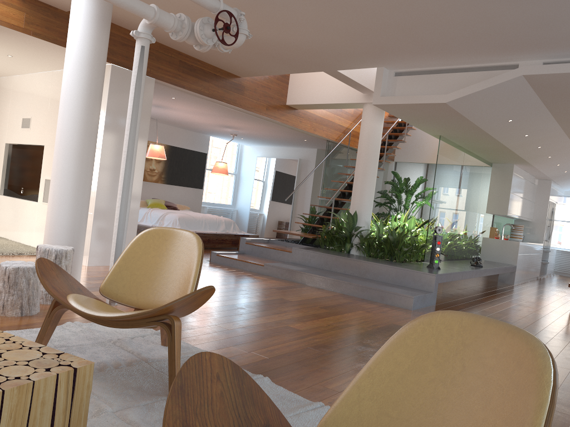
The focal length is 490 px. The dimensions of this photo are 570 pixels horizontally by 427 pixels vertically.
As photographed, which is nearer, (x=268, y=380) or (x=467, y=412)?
(x=467, y=412)

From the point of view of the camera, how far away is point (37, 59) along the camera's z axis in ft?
18.7

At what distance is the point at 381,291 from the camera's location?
5531 millimetres

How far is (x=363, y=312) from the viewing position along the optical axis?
4889 mm

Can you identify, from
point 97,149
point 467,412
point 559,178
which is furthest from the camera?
point 559,178

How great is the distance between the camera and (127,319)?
2308 millimetres

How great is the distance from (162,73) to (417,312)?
409 centimetres

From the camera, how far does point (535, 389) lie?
3.43 ft

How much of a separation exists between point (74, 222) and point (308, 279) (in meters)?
2.94

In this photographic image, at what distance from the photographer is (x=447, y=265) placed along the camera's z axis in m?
7.24

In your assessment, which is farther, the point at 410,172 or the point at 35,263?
the point at 410,172

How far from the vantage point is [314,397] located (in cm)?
252

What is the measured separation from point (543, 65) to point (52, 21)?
483cm

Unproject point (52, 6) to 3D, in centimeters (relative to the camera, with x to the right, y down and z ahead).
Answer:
(-230, -205, 489)

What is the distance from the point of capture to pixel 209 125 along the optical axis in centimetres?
996

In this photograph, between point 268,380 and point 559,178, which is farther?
point 559,178

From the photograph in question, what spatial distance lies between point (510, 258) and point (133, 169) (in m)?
7.79

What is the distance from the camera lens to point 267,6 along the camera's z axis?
4.44 m

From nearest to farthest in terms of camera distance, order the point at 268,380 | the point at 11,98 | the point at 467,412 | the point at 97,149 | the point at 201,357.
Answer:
the point at 467,412, the point at 201,357, the point at 268,380, the point at 97,149, the point at 11,98

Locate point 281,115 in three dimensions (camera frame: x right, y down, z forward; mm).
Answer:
(-58, -1583, 7953)

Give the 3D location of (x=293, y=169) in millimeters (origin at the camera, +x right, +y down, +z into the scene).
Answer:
(205, -1039, 11741)

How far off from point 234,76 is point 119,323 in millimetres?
5271

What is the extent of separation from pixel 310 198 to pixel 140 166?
6.07m
